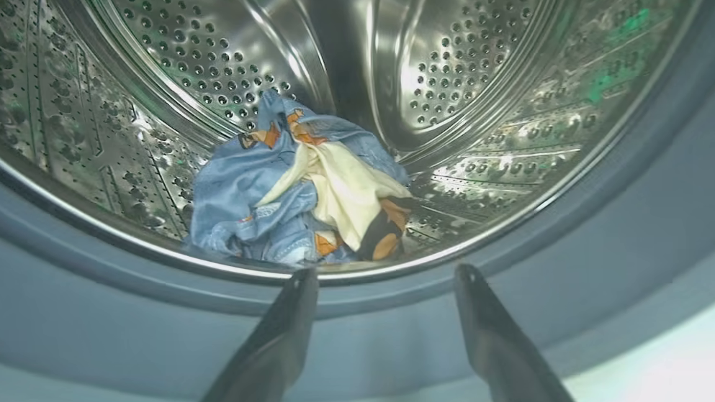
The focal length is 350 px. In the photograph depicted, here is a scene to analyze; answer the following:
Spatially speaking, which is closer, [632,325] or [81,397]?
[632,325]

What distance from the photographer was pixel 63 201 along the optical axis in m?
0.19

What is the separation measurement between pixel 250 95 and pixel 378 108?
149 mm

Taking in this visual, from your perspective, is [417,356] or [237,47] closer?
[417,356]

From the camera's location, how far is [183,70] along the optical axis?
422mm

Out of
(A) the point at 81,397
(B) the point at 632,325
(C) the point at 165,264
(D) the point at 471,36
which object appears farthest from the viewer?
(D) the point at 471,36

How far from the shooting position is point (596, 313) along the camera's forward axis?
11.2cm

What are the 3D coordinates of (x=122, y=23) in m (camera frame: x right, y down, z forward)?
(-0.238, -0.180, 0.395)

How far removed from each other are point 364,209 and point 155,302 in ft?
0.43

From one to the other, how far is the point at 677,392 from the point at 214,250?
0.822 feet

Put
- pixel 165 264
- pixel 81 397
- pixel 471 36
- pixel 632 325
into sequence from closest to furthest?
pixel 632 325, pixel 81 397, pixel 165 264, pixel 471 36

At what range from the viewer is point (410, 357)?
5.83 inches

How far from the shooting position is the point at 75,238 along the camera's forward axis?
0.604 ft

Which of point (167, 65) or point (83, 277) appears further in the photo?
point (167, 65)

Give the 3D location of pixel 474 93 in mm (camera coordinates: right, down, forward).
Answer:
(138, -124, 411)

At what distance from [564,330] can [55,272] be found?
21.8 cm

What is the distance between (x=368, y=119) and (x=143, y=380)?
356mm

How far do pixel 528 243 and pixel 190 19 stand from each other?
0.40m

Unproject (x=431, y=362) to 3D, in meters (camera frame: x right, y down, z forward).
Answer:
(0.032, 0.070, 0.144)

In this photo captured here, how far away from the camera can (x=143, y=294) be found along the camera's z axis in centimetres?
17.9

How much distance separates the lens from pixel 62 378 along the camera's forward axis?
0.442ft

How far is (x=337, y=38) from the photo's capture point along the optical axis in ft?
1.30

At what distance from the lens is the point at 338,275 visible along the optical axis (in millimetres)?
201
